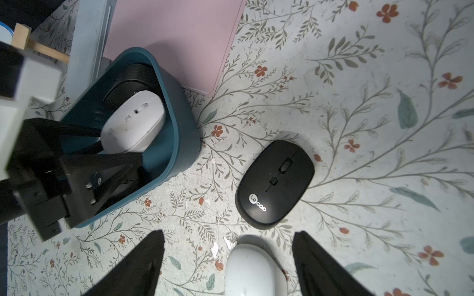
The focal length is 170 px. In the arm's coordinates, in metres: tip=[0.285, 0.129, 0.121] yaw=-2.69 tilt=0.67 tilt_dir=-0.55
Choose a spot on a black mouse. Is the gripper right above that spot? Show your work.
Black mouse: at (277, 178)
Where the gripper would land: (262, 205)
Error right in the image ≈ 0.016 m
Error up in the image ≈ 0.026 m
Image right, in the arm's axes = (cos(yaw), sin(yaw)) = (cos(-2.69), sin(-2.69)) = (-0.900, -0.436)
Image up, in the arm's axes = (-sin(yaw), cos(yaw)) = (0.436, -0.900)
Move = error right * image right + error up * image up = 0.016 * (-0.900, -0.436) + 0.026 * (0.436, -0.900) = (-0.003, -0.030) m
Goal = tip + move = (0.285, 0.129) + (-0.003, -0.030) = (0.282, 0.099) m
Length of the move = sqrt((-0.003)^2 + (-0.030)^2) = 0.030 m
Lined up (within 0.02 m)? 0.030 >= 0.02, so no
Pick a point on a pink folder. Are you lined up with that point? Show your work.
Pink folder: at (185, 31)
Where the gripper would land: (262, 205)
Error right in the image ≈ -0.118 m
Error up in the image ≈ 0.222 m
Image right, in the arm's axes = (cos(yaw), sin(yaw)) = (cos(-2.69), sin(-2.69)) = (-0.900, -0.436)
Image up, in the arm's axes = (-sin(yaw), cos(yaw)) = (0.436, -0.900)
Move = error right * image right + error up * image up = -0.118 * (-0.900, -0.436) + 0.222 * (0.436, -0.900) = (0.203, -0.148) m
Goal = tip + move = (0.285, 0.129) + (0.203, -0.148) = (0.488, -0.019) m
Length of the move = sqrt(0.203^2 + (-0.148)^2) = 0.251 m
Lined up (within 0.02 m)? 0.251 >= 0.02, so no
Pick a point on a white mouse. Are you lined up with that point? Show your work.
White mouse: at (135, 122)
Where the gripper would land: (262, 205)
Error right in the image ≈ -0.143 m
Error up in the image ≈ 0.083 m
Image right, in the arm's axes = (cos(yaw), sin(yaw)) = (cos(-2.69), sin(-2.69)) = (-0.900, -0.436)
Image up, in the arm's axes = (-sin(yaw), cos(yaw)) = (0.436, -0.900)
Move = error right * image right + error up * image up = -0.143 * (-0.900, -0.436) + 0.083 * (0.436, -0.900) = (0.165, -0.012) m
Goal = tip + move = (0.285, 0.129) + (0.165, -0.012) = (0.450, 0.117) m
Length of the move = sqrt(0.165^2 + (-0.012)^2) = 0.165 m
Lined up (within 0.02 m)? 0.165 >= 0.02, so no
